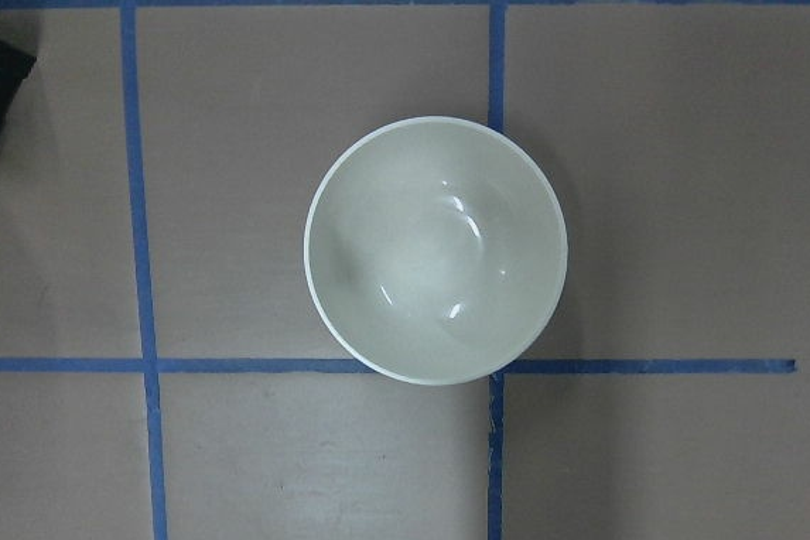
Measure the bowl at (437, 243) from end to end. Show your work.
Actual size ≈ 15.3 cm
Opposite edges: (435, 116), (435, 383)
Apparent size = 383 − 116 = 267 px
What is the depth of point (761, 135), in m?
0.429
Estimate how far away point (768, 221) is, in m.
0.437
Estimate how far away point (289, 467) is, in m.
0.466
